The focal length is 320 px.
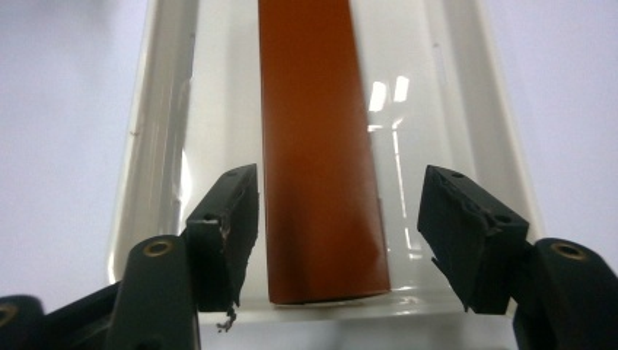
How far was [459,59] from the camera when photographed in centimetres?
22.0

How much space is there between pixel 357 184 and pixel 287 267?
46mm

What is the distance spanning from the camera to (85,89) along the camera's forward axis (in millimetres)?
201

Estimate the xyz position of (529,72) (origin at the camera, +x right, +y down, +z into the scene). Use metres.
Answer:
(0.168, -0.078, 0.237)

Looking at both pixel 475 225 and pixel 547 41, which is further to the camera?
pixel 547 41

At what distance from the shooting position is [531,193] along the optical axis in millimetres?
164

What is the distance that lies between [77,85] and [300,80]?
15.3cm

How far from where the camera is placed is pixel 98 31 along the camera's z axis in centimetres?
21.3

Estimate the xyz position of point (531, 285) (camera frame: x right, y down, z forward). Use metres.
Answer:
(0.046, 0.023, 0.065)

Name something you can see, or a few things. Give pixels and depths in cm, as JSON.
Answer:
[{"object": "white tray", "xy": [158, 139], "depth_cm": 17.5}]

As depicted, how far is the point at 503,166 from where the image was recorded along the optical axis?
0.177 m

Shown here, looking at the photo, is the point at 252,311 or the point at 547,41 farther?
the point at 547,41

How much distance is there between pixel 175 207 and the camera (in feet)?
0.595

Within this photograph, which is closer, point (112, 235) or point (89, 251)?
point (112, 235)

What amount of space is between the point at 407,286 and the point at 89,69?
0.788 feet

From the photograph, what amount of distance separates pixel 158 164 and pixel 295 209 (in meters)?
0.090

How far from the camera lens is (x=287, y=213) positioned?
0.131 metres

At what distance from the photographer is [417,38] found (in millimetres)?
234
